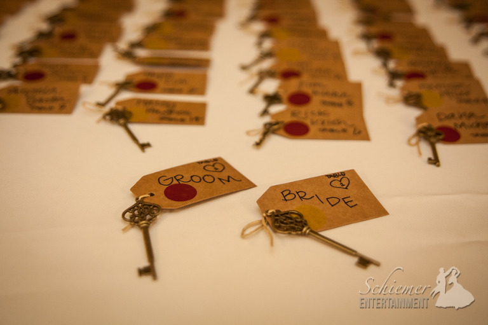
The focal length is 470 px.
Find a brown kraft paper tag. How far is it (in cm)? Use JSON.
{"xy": [326, 200], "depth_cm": 31.3}
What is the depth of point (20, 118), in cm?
38.4
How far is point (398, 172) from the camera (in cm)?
34.5
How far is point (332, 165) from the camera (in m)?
0.350
